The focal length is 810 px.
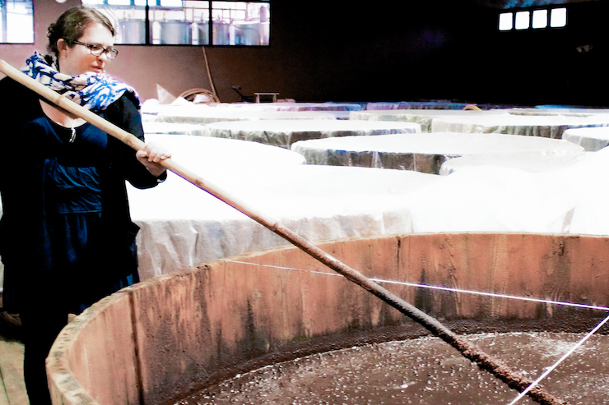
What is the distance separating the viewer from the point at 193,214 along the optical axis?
3005mm

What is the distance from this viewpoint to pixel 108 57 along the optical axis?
256 centimetres

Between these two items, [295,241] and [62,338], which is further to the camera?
[295,241]

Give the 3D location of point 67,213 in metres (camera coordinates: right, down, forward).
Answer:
(-0.72, 0.03, 2.56)

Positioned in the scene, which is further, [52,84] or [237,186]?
[237,186]

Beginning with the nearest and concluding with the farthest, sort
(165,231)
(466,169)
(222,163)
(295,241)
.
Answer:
(295,241)
(165,231)
(466,169)
(222,163)

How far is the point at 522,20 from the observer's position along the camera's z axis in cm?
1638

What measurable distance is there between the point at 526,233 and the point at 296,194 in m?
1.27

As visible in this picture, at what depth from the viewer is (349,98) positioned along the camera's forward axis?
56.5 ft

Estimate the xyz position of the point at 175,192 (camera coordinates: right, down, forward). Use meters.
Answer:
(-0.54, -0.04, 3.52)

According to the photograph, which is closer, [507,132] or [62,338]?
[62,338]

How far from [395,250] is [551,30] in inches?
548

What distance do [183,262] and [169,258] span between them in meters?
0.05

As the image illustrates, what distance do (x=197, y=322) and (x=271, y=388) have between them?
288mm

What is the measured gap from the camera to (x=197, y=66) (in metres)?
15.8

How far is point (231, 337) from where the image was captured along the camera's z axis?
7.90 ft

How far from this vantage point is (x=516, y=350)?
2.39 meters

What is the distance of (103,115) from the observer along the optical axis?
2.50 m

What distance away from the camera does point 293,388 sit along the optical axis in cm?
217

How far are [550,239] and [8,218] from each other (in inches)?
67.9

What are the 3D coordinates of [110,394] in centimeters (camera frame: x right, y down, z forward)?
(-45, 45, 196)

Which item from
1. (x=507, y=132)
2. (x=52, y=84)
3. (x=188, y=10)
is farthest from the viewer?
(x=188, y=10)

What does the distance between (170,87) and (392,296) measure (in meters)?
14.3
